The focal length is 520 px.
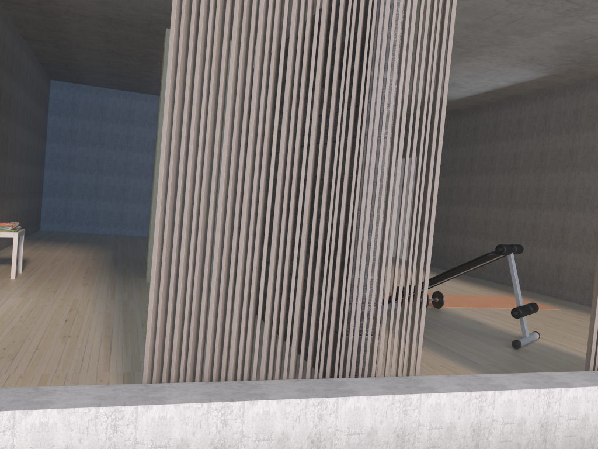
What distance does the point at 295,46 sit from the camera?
6.28 ft

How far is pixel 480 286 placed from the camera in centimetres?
721

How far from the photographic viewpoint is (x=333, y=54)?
9.79 feet

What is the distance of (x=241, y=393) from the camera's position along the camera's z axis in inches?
68.9

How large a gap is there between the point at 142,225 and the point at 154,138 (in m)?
1.74

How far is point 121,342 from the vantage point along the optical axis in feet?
10.1

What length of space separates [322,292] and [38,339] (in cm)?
195

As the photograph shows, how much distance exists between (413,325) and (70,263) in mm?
4909

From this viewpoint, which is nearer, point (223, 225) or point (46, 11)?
point (223, 225)

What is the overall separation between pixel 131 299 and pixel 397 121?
306 centimetres

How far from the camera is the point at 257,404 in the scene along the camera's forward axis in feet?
5.59

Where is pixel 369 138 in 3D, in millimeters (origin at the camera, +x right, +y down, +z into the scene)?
(271, -332, 1997)

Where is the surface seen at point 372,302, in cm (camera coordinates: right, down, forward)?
(29, 31, 205)

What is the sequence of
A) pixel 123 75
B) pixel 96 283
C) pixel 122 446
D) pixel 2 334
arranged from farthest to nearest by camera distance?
1. pixel 123 75
2. pixel 96 283
3. pixel 2 334
4. pixel 122 446

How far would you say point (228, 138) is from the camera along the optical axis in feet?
5.97

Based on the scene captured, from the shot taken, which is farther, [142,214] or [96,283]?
[142,214]

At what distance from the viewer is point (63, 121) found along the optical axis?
31.6ft

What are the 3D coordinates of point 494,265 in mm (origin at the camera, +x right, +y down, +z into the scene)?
(2945, 621, 7807)

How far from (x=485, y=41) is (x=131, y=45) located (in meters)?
4.34

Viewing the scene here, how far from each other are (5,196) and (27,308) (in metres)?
3.46

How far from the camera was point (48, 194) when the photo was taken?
962cm

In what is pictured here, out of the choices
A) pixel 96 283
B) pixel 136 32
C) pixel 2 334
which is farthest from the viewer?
pixel 136 32

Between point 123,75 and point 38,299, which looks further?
point 123,75
